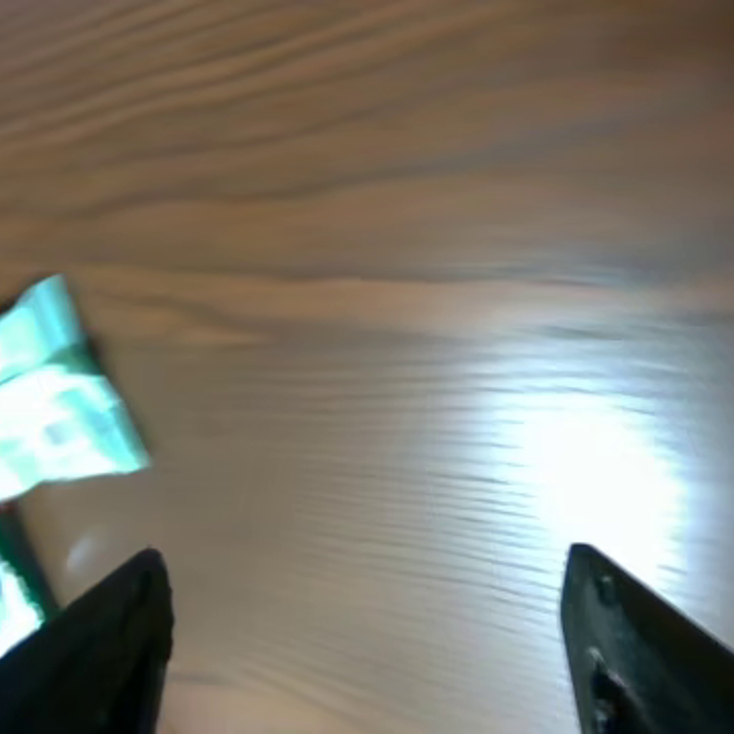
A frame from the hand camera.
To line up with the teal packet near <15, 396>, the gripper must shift left.
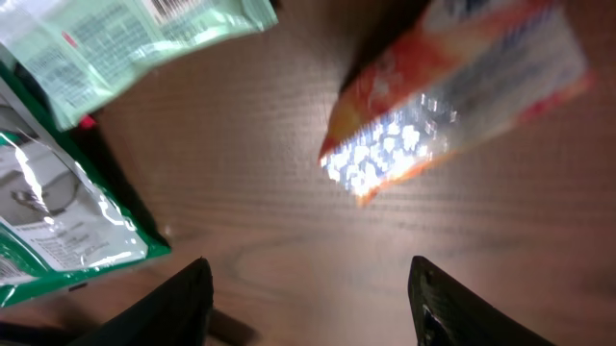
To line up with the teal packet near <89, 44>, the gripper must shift left.
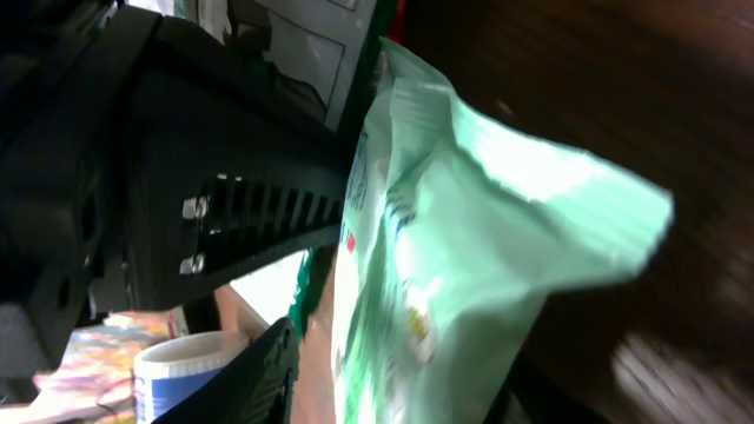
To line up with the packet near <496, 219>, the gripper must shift right.
